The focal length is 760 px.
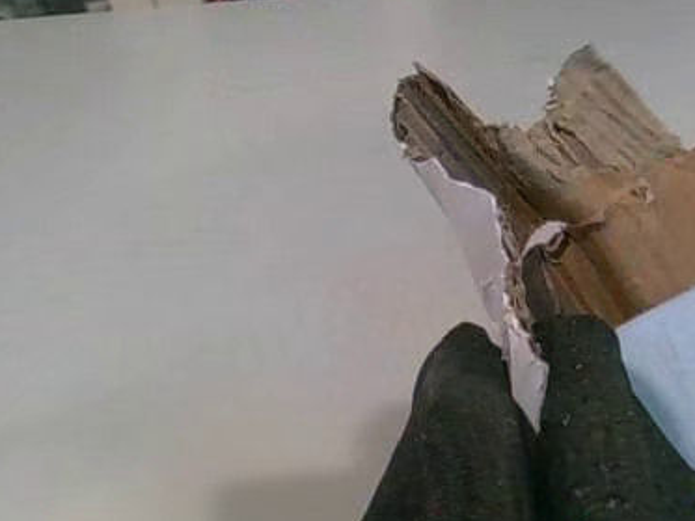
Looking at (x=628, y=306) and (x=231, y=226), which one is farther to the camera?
(x=231, y=226)

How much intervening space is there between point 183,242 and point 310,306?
0.244 feet

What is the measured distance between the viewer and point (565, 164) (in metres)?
0.134

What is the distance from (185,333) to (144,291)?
0.036 meters

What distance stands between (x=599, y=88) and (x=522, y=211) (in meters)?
0.035

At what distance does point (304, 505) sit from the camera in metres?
0.173

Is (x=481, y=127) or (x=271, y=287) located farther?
(x=271, y=287)

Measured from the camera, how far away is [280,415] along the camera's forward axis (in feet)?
0.659

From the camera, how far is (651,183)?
13.4 centimetres

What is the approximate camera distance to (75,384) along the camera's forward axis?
229 millimetres

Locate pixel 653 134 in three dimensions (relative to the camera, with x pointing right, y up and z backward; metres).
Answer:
(0.059, 0.024, -0.142)

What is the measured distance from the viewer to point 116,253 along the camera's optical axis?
0.296m

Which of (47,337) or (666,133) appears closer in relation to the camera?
(666,133)

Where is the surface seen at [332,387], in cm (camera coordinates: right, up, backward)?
(-0.4, -3.5, -20.7)

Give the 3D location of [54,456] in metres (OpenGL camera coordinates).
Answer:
(-0.075, -0.051, -0.203)

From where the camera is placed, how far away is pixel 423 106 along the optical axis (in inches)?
5.06

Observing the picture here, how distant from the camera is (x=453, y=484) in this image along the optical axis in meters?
0.062

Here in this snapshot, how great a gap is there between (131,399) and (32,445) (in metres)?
0.027

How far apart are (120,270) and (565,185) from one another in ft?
0.638

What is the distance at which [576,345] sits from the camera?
85 mm

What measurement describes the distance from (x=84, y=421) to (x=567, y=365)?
167 mm

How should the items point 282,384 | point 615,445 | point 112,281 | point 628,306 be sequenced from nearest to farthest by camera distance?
point 615,445 → point 628,306 → point 282,384 → point 112,281

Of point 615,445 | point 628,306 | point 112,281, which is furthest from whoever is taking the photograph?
point 112,281
